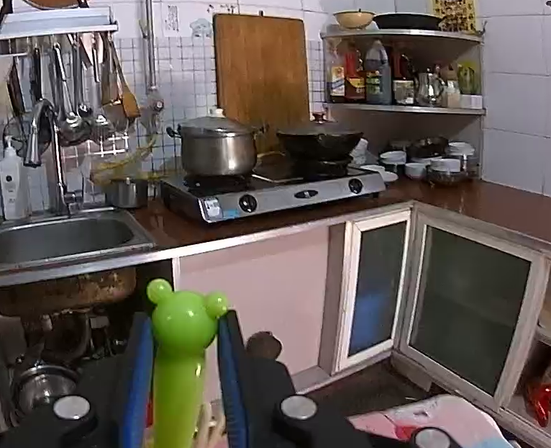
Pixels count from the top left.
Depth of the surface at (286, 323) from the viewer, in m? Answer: 1.47
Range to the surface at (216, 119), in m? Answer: 1.35
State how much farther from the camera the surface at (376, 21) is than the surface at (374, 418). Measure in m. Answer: 1.27
